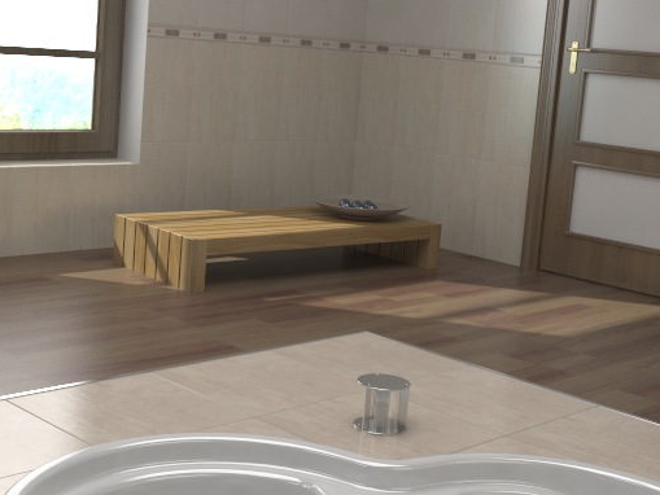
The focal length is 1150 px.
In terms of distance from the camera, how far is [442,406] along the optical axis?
3.49m

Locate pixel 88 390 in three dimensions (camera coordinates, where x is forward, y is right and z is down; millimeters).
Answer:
(3366, -701, 416)

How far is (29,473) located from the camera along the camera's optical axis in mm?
2681

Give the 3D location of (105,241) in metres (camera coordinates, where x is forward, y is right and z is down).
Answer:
(5.46, -1.07, -0.03)

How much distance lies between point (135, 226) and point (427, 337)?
146 cm

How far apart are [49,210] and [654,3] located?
292 centimetres

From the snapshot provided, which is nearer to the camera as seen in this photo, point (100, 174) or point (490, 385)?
point (490, 385)

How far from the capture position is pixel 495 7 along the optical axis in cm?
583

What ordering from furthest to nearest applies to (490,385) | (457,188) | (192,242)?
(457,188)
(192,242)
(490,385)

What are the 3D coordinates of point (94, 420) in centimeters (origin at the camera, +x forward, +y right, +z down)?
(312, -64, 47)

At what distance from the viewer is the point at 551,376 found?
3909 mm

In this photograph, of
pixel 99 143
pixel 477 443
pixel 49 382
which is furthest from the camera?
pixel 99 143

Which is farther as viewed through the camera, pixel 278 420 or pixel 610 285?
pixel 610 285

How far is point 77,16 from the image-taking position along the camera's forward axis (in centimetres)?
534

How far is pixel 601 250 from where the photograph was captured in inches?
218

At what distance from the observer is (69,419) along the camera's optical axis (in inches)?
123

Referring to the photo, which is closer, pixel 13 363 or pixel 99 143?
pixel 13 363

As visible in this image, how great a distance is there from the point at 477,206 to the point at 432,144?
44 cm

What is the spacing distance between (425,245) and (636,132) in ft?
3.69

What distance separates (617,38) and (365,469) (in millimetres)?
3178

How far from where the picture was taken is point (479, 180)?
19.6 feet

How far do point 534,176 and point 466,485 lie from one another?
9.71 feet

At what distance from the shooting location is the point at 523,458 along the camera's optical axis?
305 centimetres
